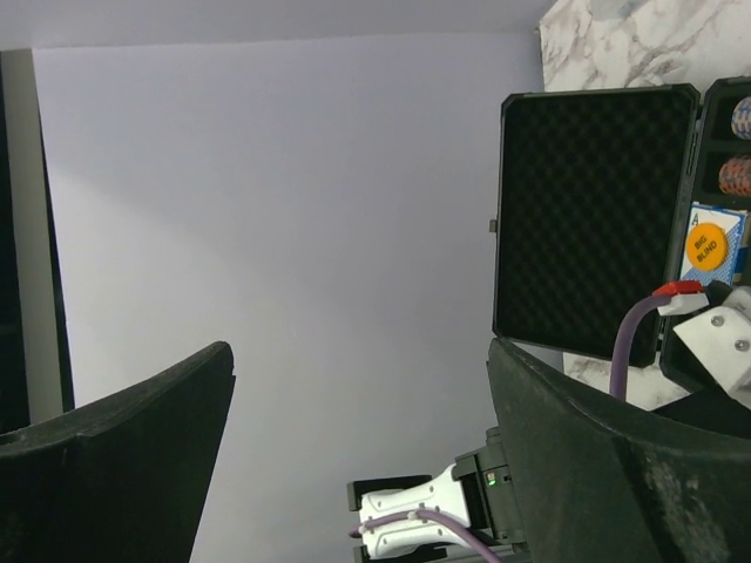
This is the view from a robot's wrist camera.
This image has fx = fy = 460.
How long is the case lid located at column 595, row 196 in reality (centimetres)?
33.3
Estimate the camera's range to the case lid located at column 595, row 196. Measure in centimetres.
56.9
